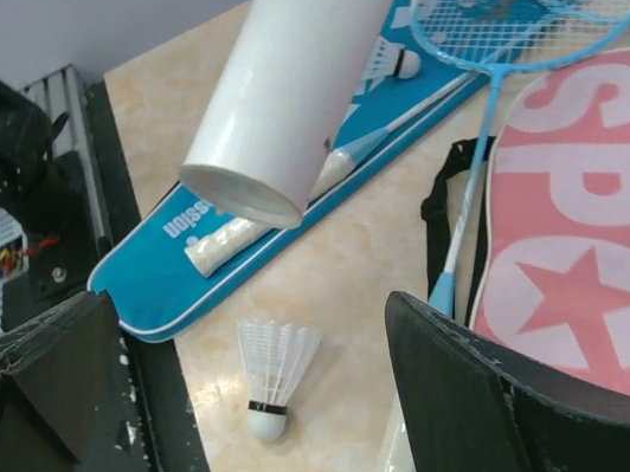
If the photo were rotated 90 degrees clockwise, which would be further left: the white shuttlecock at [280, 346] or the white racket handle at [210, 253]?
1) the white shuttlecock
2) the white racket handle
1
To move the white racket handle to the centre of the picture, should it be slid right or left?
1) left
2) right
2
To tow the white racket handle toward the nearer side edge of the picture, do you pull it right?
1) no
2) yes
1
